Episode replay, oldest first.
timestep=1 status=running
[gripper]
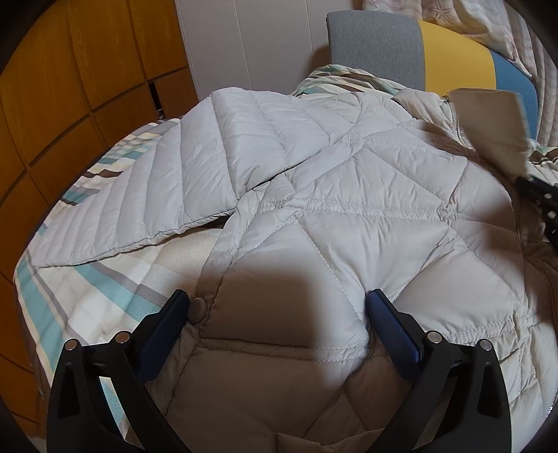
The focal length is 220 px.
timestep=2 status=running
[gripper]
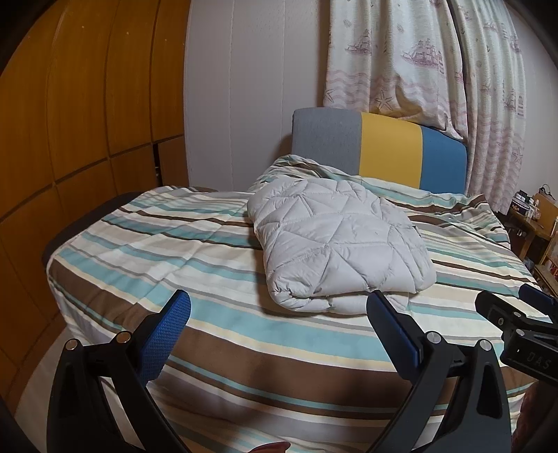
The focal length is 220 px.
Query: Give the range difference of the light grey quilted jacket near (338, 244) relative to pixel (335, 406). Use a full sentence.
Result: Relative to the camera, the light grey quilted jacket near (338, 244) is deeper than pixel (335, 406) by 11.0 centimetres.
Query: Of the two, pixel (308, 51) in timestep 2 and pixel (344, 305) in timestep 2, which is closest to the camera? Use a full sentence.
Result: Between pixel (344, 305) in timestep 2 and pixel (308, 51) in timestep 2, the nearer to the camera turns out to be pixel (344, 305) in timestep 2.
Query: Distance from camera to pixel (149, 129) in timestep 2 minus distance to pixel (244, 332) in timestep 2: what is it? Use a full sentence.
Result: Depth-wise, pixel (149, 129) in timestep 2 exceeds pixel (244, 332) in timestep 2 by 85.1 centimetres.
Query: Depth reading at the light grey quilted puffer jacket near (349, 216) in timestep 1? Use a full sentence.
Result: From the lens, the light grey quilted puffer jacket near (349, 216) in timestep 1 is about 12.0 centimetres away.
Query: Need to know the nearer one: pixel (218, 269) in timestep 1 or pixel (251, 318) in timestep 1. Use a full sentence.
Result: Pixel (218, 269) in timestep 1 and pixel (251, 318) in timestep 1 differ in depth, and the closer of them is pixel (251, 318) in timestep 1.
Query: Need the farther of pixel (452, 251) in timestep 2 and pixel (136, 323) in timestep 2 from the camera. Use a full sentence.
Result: Of pixel (452, 251) in timestep 2 and pixel (136, 323) in timestep 2, the more distant from the viewpoint is pixel (452, 251) in timestep 2.
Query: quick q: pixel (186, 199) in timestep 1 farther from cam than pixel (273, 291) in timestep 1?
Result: Yes
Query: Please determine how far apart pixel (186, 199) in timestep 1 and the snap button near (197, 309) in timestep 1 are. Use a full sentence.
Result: The snap button near (197, 309) in timestep 1 lies at a distance from pixel (186, 199) in timestep 1 of about 9.2 centimetres.
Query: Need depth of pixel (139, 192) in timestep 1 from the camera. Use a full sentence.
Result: Pixel (139, 192) in timestep 1 sits 18.6 centimetres from the camera.
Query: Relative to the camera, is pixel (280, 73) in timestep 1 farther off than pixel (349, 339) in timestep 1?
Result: Yes
